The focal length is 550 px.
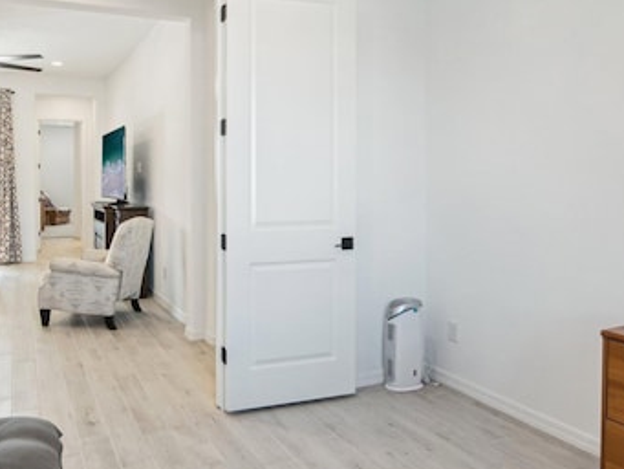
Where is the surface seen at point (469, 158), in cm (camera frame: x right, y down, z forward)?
(90, -45, 335)

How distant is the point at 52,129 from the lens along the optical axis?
11723 millimetres

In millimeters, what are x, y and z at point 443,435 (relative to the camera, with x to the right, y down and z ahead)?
(614, 954, 2884)

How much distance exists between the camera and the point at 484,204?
10.7 feet

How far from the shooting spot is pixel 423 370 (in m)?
3.56

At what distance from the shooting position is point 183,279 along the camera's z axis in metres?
4.89

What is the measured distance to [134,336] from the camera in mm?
4397

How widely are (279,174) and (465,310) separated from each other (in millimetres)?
1367

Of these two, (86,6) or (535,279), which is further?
(86,6)

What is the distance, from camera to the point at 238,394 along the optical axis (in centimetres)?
301

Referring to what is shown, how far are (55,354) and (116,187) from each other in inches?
134

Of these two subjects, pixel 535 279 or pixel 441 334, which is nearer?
pixel 535 279

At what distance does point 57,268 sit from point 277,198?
2.37 meters

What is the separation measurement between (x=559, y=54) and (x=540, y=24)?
20 centimetres

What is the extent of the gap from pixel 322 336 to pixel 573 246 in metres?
1.34

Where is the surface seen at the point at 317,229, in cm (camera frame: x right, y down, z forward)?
(2, -3, 315)

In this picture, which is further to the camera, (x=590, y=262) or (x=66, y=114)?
(x=66, y=114)

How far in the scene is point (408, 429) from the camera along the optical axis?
115 inches

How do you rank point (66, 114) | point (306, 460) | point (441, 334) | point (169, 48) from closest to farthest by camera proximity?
point (306, 460), point (441, 334), point (169, 48), point (66, 114)

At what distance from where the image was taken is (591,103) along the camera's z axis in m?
2.69

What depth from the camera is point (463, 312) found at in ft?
11.3

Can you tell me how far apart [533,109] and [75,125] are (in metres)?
9.29

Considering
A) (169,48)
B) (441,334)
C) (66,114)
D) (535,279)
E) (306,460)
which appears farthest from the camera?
(66,114)
